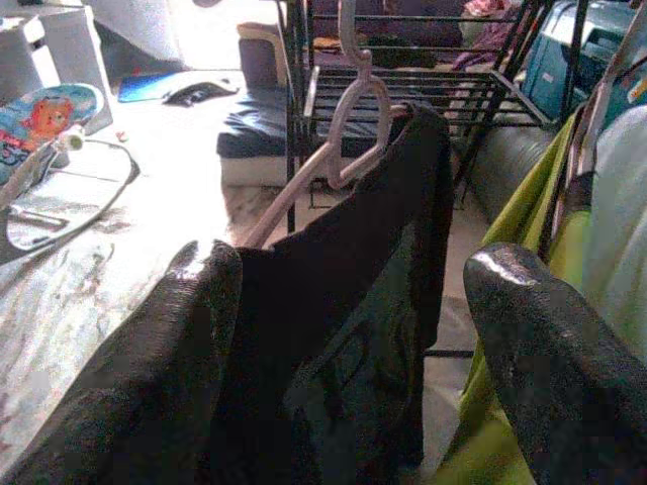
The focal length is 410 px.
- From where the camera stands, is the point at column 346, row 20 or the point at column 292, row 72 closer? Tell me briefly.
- The point at column 346, row 20 is in front.
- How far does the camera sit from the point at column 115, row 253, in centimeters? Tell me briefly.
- I'd estimate 119.8cm.
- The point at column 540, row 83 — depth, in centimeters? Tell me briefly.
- Roughly 104.0cm.
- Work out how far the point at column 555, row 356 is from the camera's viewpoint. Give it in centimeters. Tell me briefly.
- I'd say 6.5cm.
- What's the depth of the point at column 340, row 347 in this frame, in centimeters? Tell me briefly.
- Roughly 32.7cm from the viewpoint.
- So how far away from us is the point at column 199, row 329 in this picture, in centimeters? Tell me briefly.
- Estimated at 7.2cm.
